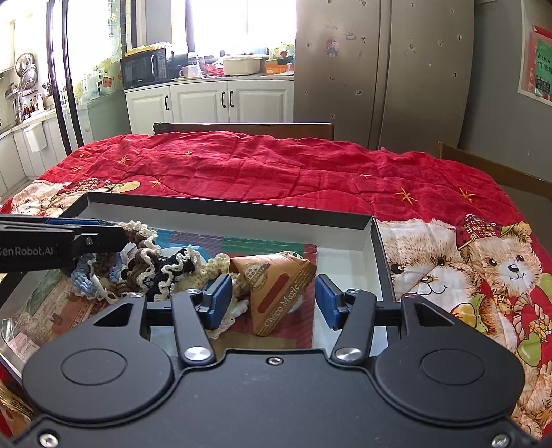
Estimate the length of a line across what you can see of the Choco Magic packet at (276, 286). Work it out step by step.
Real span: about 4.4 cm
Edges: (249, 296), (315, 274)
Span in the image = sqrt((315 - 249)^2 + (296 - 274)^2) = 70 px
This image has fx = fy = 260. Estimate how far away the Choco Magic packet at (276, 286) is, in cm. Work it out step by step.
Depth = focal length * real span / span in the image = 260 * 4.4 / 70 = 16.3 cm
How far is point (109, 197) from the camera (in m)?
0.249
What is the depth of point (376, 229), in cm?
19.8
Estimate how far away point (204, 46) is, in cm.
176.2
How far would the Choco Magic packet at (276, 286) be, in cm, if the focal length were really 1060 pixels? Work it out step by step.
Depth = focal length * real span / span in the image = 1060 * 4.4 / 70 = 66.6 cm
